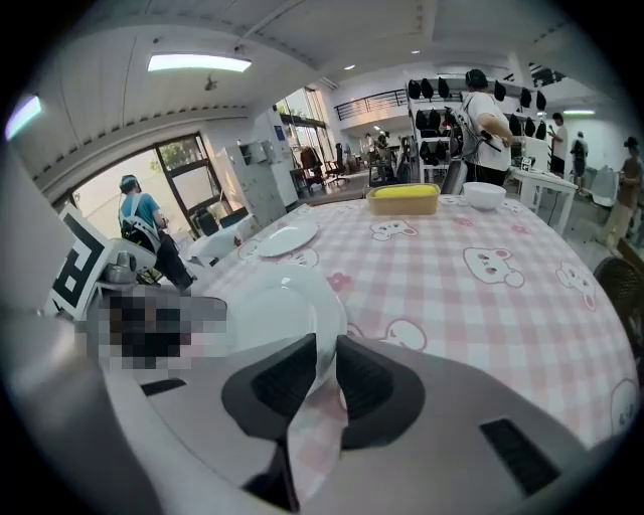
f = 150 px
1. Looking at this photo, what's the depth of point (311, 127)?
Approx. 4636 mm
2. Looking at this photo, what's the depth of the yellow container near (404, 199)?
Approx. 289 mm
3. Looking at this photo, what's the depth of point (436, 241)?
Approx. 207 mm
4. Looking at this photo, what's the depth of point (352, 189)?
Approx. 3410 mm
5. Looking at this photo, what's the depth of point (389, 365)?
Approx. 64 mm
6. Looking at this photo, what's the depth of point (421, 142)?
Approx. 1502 mm
